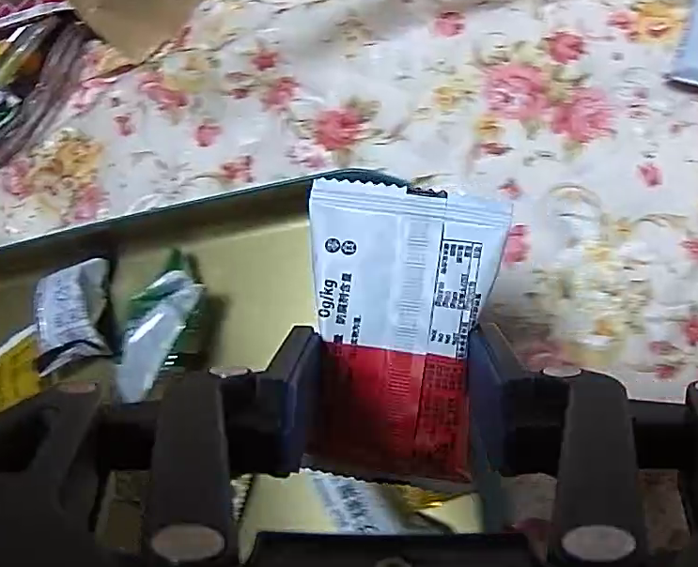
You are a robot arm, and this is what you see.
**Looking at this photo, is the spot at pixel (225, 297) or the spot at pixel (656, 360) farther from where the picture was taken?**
spot at pixel (225, 297)

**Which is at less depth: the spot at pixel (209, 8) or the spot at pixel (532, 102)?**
spot at pixel (532, 102)

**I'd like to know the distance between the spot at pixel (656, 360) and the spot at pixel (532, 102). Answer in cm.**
11.5

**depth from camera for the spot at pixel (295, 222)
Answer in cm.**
29.7

